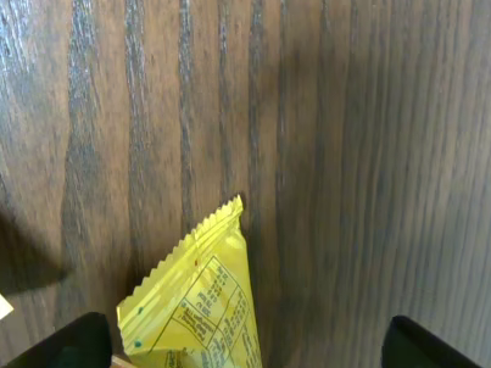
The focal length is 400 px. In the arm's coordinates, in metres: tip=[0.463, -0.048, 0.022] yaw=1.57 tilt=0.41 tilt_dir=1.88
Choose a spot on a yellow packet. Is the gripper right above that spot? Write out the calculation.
Yellow packet: pixel (188, 327)
Spot straight below the gripper: (239, 333)
Gap right in the image ~ -0.013 m
Gap up in the image ~ 0.007 m
Image right, in the arm's axes = (cos(yaw), sin(yaw)) = (cos(1.57), sin(1.57)) = (0.001, 1.000)
Image up, in the arm's axes = (-sin(yaw), cos(yaw)) = (-1.000, 0.001)
Move = gap right * image right + gap up * image up = -0.013 * (0.001, 1.000) + 0.007 * (-1.000, 0.001) = (-0.007, -0.013) m
Goal = tip + move = (0.463, -0.048) + (-0.007, -0.013) = (0.456, -0.061) m
Distance to move = sqrt((-0.007)**2 + (-0.013)**2) = 0.015 m
Lined up (within 0.02 m)? 0.015 < 0.02, so yes
